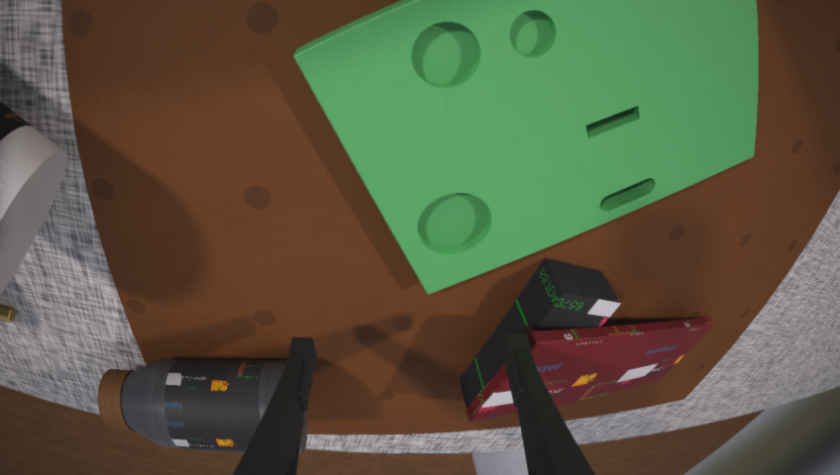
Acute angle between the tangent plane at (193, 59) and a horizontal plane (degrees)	0
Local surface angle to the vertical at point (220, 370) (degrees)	17
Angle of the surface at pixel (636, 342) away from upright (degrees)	80
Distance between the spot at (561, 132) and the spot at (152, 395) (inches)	7
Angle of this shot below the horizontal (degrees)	51
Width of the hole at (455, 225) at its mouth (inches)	1
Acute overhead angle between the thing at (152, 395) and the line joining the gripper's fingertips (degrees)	4
